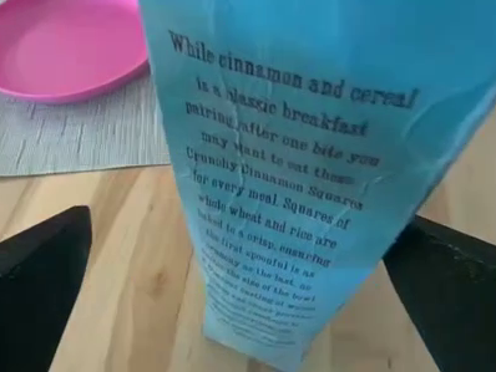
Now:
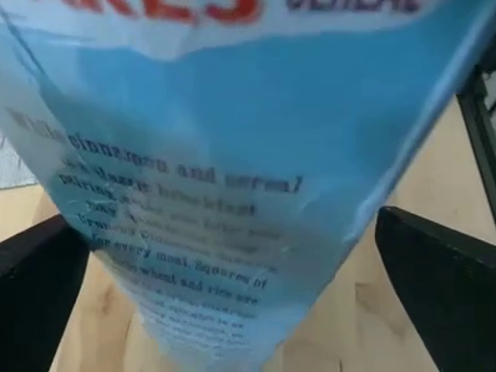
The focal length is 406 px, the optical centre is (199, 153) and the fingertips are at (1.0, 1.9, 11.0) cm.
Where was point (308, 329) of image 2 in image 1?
[357, 315]
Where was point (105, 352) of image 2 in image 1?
[155, 333]
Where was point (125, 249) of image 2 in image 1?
[220, 187]
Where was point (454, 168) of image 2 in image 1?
out of view
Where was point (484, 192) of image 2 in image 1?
out of view
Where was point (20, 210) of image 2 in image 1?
[78, 193]
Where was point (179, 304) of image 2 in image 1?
[258, 248]
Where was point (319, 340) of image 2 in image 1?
[367, 331]
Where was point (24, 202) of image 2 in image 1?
[82, 184]
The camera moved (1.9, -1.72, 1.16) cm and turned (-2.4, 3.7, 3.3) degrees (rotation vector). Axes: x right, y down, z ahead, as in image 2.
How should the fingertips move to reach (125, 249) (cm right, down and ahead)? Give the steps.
Same point in image 1: (220, 187)
Lens distortion: small
With the camera's turn undone = (220, 187) rotated by (2.4, -3.7, -3.3) degrees = (195, 169)
Disparity in y = 169 - 249 = -80 px
Pixels from centre = 169 - 153 = 16 px
Depth = (focal length * move down - pixels from centre * move ahead) / disparity = (406 * (-1.72) - 16 * 1.16) / (-80) = (-698.32 - 18.56) / (-80) = -716.88 / (-80) = 9.0 cm
Right of the camera = (x - centre x) * depth / focal length = (125 - 199) * 9.0 / 406 = -1.6 cm
Down from the camera = (y - centre y) * depth / focal length = (249 - 153) * 9.0 / 406 = 2.1 cm
Offset = (right, down, depth) - fingertips = (-1.6, 2.1, 9.0) - (1.0, 1.9, 11.0) = (-2.6, 0.2, -2.0) cm
Would closing now pinch that exact spot? maybe
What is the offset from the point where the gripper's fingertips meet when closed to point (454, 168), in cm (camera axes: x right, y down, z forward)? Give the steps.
Same point in image 1: out of view, so can't triangulate
Estimated depth: about 29.8 cm
Right of the camera: about 19.0 cm
Down from the camera: about 1.1 cm
Offset = (right, down, depth) - fingertips = (19.0, 1.1, 29.8) - (1.0, 1.9, 11.0) = (18.0, -0.8, 18.8) cm
Would closing now pinch that exact spot? no
